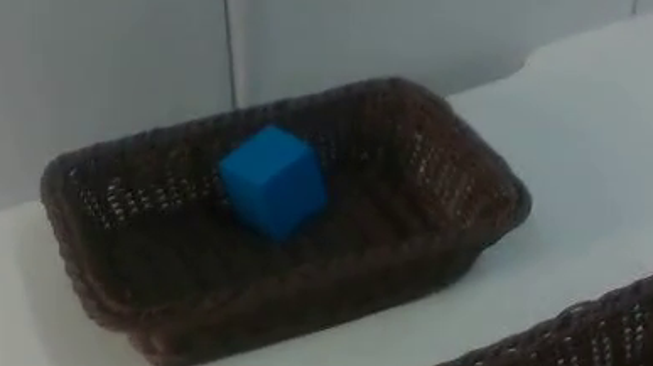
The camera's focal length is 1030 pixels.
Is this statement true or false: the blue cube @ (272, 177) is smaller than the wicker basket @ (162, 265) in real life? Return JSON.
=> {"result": "true"}
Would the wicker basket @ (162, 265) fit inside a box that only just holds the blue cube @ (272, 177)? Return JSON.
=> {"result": "no"}
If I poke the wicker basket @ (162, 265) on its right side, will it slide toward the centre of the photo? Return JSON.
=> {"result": "no"}
